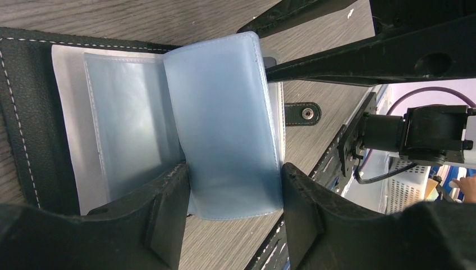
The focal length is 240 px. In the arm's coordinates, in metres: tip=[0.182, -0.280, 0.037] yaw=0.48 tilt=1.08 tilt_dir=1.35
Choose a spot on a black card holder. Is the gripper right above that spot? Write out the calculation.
Black card holder: pixel (30, 101)
Where the gripper would land: (206, 159)
Error right in the picture ≈ -0.091 m
Error up in the picture ≈ 0.038 m
Picture right, in the arm's axes = (cos(yaw), sin(yaw)) = (cos(0.48), sin(0.48)) = (0.887, 0.462)
Picture up, in the arm's axes = (-sin(yaw), cos(yaw)) = (-0.462, 0.887)
Move = error right × picture right + error up × picture up = -0.091 × (0.887, 0.462) + 0.038 × (-0.462, 0.887) = (-0.098, -0.008) m
Target = tip + move = (0.182, -0.280) + (-0.098, -0.008) = (0.084, -0.288) m
Length of the move = √((-0.098)² + (-0.008)²) = 0.098 m
Lined up (within 0.02 m)? 0.098 ≥ 0.02, so no
